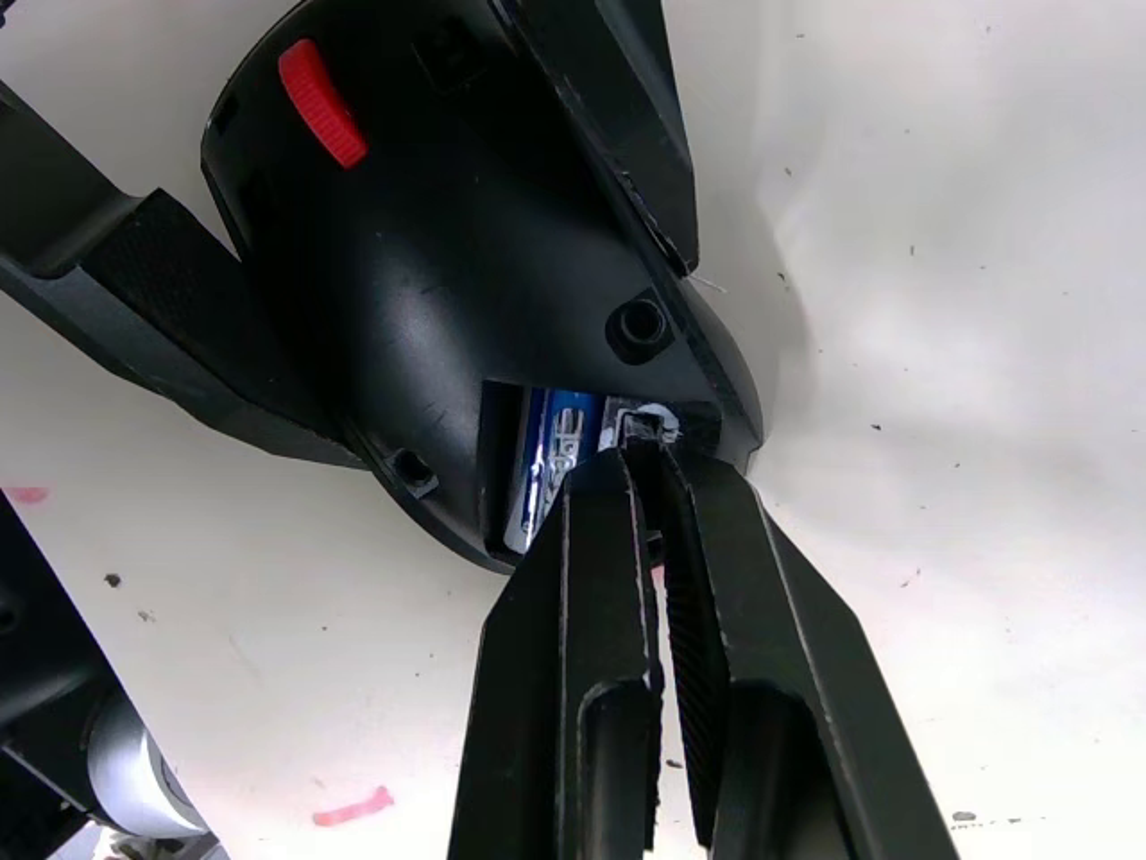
Q1. With the camera looking straight north, which compass direction, east or west, leads from the red scroll wheel toward the battery near (547, 455)?
A1. east

Q2. If you numbered the battery near (547, 455) and the red scroll wheel from left to right, which would get number 1: the battery near (547, 455) or the red scroll wheel?
A2. the red scroll wheel

